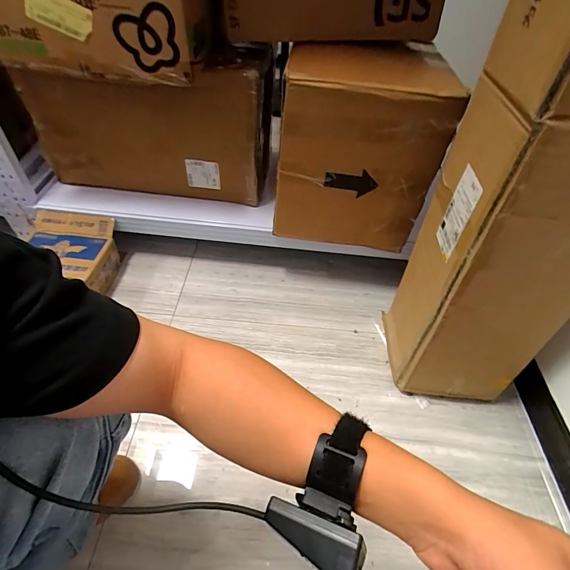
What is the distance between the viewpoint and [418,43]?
2.349 ft

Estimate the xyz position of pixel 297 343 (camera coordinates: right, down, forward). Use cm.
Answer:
(2.8, 13.5, 80.2)

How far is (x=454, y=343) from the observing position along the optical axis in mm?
590

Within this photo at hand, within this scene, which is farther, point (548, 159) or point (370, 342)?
point (370, 342)

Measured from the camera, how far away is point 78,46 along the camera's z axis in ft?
1.930

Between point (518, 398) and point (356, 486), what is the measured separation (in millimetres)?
683

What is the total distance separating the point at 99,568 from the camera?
0.510 metres

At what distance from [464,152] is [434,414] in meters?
0.498

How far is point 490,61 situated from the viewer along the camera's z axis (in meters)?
0.437

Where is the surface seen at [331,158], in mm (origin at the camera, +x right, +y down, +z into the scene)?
(87, -236, 648)

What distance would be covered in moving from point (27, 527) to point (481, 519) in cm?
33.1

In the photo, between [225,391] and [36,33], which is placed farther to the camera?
[36,33]

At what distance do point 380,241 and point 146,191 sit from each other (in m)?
0.610

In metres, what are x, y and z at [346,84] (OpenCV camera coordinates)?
(0.099, -0.327, 0.564)

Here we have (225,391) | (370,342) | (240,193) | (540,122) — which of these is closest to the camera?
(225,391)

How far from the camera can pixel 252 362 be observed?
29.0 centimetres

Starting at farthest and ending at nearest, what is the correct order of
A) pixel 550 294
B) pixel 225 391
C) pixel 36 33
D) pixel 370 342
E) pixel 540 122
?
pixel 370 342, pixel 36 33, pixel 550 294, pixel 540 122, pixel 225 391

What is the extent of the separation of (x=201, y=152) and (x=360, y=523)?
826 millimetres

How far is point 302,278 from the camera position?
3.050ft

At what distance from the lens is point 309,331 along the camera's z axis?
81.9 centimetres

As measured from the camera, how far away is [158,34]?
0.581 m

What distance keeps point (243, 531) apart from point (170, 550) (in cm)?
11.2

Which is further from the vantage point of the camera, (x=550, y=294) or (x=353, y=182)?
(x=353, y=182)
